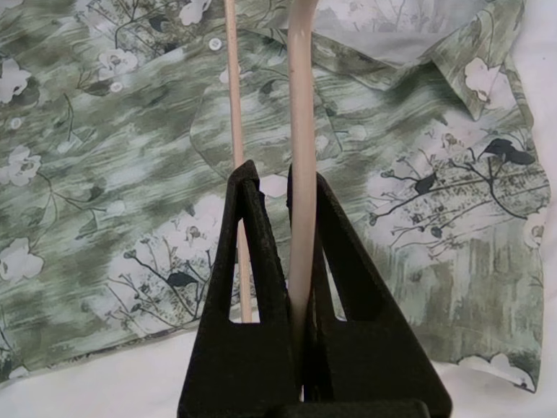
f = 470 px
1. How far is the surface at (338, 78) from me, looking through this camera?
40 centimetres.
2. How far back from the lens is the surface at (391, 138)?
37 centimetres.
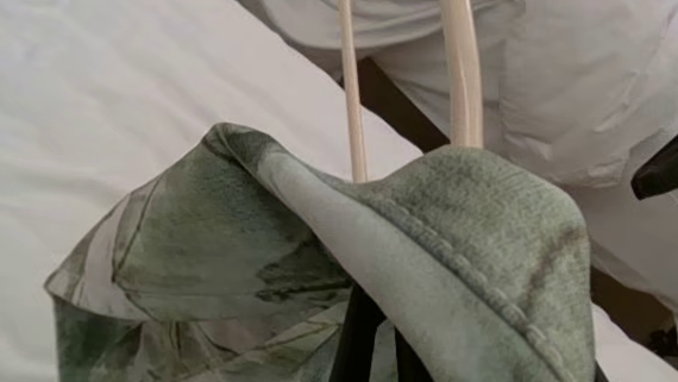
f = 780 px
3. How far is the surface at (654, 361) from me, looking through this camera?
67 centimetres.
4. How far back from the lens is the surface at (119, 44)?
71 centimetres.
